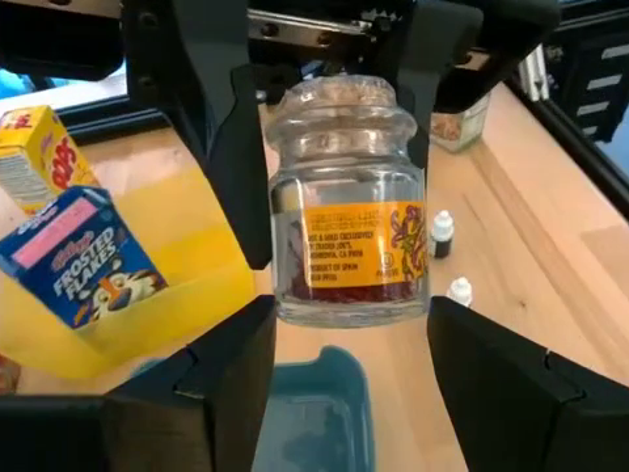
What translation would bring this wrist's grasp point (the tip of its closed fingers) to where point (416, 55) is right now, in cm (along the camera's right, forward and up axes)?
(2.2, 2.1, 7.6)

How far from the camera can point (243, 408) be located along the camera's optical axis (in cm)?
7.4

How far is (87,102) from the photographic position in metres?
0.58

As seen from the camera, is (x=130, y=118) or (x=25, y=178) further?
(x=130, y=118)

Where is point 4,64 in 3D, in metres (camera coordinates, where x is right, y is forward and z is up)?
(-0.093, 0.126, 0.052)

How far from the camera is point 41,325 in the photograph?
284 millimetres

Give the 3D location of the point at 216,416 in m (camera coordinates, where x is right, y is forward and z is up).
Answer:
(-0.014, 0.061, -0.026)

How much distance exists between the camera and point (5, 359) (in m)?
0.33

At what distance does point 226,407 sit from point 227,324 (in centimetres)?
2.2

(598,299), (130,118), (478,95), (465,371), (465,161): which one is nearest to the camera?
(465,371)

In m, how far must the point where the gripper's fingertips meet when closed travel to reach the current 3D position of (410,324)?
0.24

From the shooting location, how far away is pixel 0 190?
50.9 cm

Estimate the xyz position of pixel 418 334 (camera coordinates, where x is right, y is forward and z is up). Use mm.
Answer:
(80, 324, -76)

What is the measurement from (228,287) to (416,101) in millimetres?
243

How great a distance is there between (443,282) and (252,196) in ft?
0.91

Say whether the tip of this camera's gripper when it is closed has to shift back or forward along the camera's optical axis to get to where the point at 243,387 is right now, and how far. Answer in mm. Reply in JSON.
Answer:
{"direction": "back", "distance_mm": 36}

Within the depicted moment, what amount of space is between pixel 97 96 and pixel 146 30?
22.50 inches

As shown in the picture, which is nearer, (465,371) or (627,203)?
(465,371)

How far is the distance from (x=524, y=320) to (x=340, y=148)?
288 millimetres

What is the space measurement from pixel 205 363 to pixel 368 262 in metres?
0.04

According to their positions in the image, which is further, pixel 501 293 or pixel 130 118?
pixel 130 118

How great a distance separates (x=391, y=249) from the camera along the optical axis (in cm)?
9.3

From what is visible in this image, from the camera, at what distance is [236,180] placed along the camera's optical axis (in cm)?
10.6

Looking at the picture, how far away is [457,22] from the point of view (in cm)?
13.2

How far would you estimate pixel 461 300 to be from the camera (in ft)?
0.99

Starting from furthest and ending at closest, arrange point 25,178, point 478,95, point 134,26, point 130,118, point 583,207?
point 130,118 → point 583,207 → point 25,178 → point 478,95 → point 134,26

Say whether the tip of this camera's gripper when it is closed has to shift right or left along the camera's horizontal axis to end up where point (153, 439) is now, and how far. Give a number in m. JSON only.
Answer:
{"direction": "left", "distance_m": 0.026}
